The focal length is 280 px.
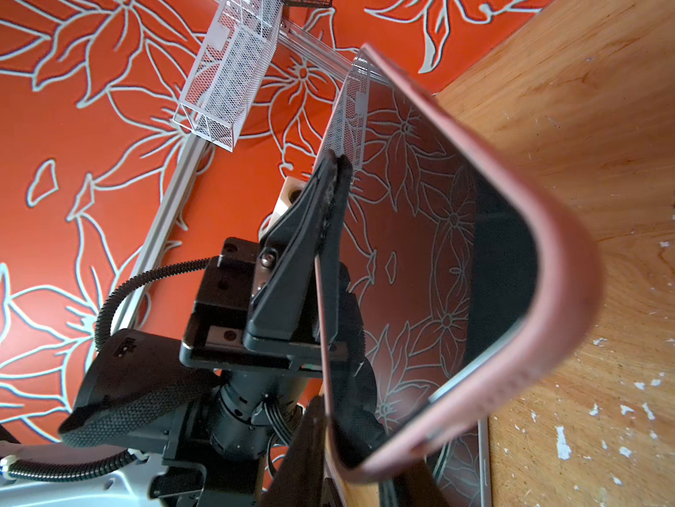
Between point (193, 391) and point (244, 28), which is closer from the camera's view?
point (193, 391)

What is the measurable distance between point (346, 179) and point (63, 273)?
0.669 metres

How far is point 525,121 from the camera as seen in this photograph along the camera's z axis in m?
0.339

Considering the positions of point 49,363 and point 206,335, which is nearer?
point 206,335

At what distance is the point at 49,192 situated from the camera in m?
0.543

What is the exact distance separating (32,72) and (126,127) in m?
0.160

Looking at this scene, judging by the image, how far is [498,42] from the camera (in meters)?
0.471

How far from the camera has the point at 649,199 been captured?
0.197 metres

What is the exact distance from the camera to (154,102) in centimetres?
58.7

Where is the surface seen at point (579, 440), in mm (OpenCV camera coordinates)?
(169, 122, 193)

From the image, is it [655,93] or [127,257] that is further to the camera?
[127,257]

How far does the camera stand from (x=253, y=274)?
0.544 feet

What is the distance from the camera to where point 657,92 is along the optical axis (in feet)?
0.704

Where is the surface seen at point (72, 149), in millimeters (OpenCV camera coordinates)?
(-492, -181, 551)

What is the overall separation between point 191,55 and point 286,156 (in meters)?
0.264

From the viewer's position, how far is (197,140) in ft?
1.965

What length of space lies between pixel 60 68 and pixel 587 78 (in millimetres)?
829
